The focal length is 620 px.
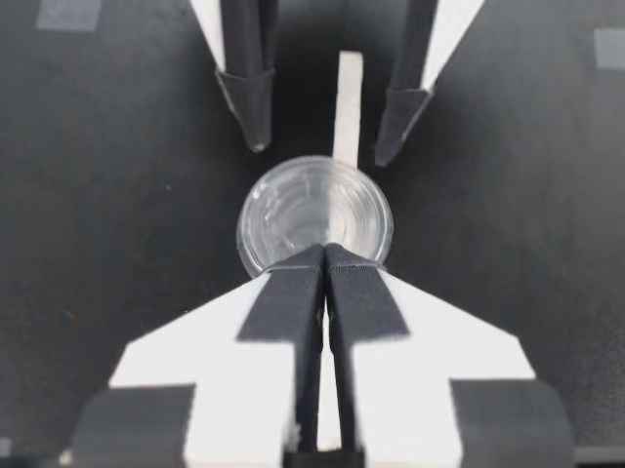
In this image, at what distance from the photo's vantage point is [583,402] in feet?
0.667

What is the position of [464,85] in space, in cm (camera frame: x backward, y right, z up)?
(-23.8, 5.0, 5.6)

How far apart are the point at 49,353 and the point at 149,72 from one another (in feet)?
0.350

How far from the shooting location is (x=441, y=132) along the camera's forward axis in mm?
231

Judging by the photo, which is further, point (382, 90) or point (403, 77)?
point (382, 90)

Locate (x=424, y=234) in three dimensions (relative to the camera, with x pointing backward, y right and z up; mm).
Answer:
(-218, 32, -1)

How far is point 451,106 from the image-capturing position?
0.234m

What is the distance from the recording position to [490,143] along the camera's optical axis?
230 millimetres

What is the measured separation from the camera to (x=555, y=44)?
24.5cm

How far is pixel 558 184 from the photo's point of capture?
226 millimetres

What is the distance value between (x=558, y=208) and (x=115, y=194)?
15.7 cm

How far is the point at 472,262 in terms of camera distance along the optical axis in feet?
0.708

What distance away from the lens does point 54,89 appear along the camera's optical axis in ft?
0.753

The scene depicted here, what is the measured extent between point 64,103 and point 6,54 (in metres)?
0.032

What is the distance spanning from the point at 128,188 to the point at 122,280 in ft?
0.109

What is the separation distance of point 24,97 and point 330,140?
0.372 ft

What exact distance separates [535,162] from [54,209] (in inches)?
6.78

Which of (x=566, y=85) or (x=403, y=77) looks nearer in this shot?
(x=403, y=77)

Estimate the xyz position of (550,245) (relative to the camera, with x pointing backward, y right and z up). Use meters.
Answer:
(-0.219, 0.077, -0.005)

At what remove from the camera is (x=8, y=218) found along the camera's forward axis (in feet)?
0.702
